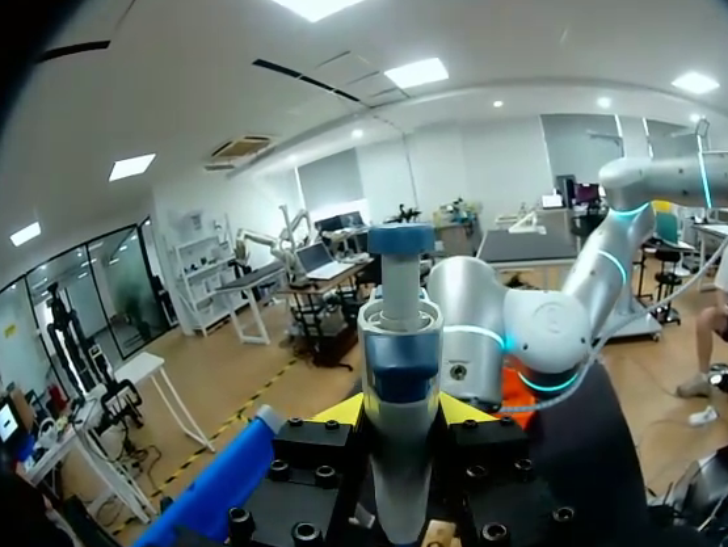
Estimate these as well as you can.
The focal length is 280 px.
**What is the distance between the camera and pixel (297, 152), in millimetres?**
4696 millimetres

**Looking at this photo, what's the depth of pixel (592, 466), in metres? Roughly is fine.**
0.27 metres

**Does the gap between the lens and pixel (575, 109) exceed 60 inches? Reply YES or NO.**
YES

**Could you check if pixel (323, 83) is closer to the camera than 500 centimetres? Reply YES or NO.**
YES

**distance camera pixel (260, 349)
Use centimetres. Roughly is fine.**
296 centimetres

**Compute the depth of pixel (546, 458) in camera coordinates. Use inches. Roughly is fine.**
13 inches

